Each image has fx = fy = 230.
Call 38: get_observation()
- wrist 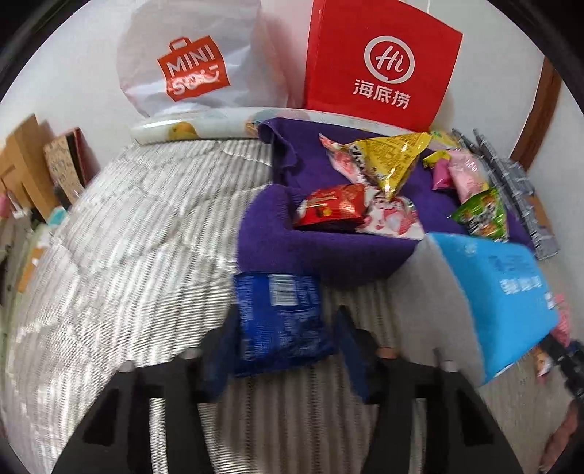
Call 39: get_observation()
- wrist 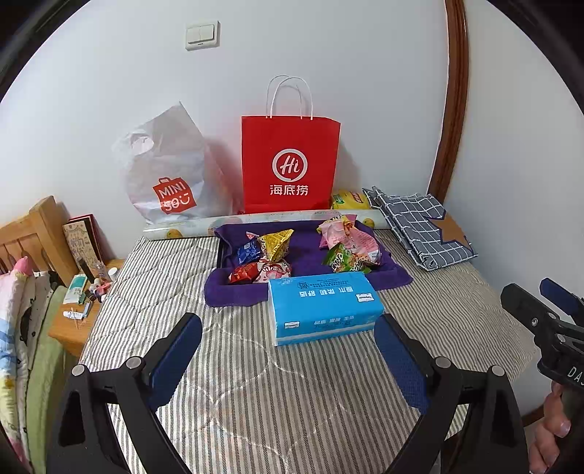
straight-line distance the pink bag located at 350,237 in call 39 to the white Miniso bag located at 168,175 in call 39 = 16 inches.
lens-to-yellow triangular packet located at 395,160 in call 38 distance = 6 inches.
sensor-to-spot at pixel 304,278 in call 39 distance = 13 inches.
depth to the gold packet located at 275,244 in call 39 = 16 inches.
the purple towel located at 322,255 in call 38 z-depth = 5 inches.
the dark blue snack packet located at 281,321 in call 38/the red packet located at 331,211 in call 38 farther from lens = The red packet.
